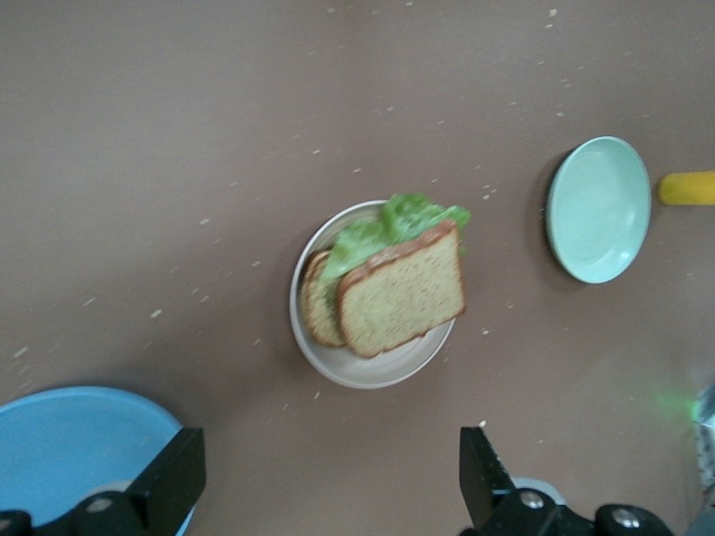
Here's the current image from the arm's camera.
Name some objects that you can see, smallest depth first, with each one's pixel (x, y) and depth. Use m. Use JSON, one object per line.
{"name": "blue plate", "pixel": [59, 448], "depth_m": 0.361}
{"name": "bread slice", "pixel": [316, 295], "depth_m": 0.428}
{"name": "bread slice", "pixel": [403, 292], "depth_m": 0.437}
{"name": "green lettuce leaf", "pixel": [403, 218], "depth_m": 0.451}
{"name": "white plate", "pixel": [342, 366], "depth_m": 0.464}
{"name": "blue plate", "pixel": [598, 216], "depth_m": 0.610}
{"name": "yellow cylindrical object", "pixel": [694, 188], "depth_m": 0.628}

